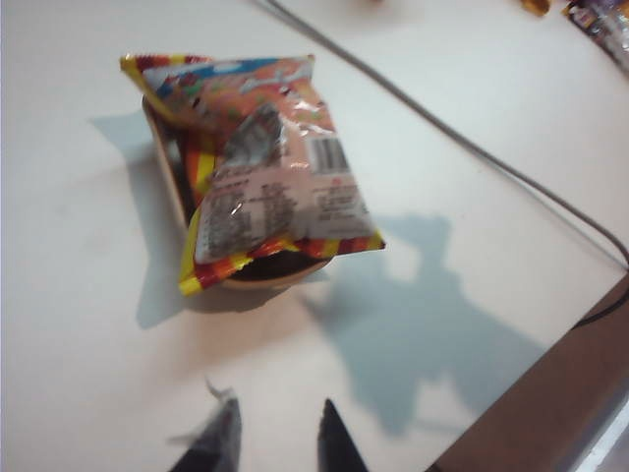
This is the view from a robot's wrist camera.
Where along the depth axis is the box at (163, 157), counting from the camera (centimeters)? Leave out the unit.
30.9
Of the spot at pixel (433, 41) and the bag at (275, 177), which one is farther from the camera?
spot at pixel (433, 41)
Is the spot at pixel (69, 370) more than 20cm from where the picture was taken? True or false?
true
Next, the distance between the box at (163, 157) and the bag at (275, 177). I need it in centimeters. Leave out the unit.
9.7
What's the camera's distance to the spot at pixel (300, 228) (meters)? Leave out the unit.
0.278
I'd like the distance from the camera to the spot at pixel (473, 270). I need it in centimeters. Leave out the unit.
42.6
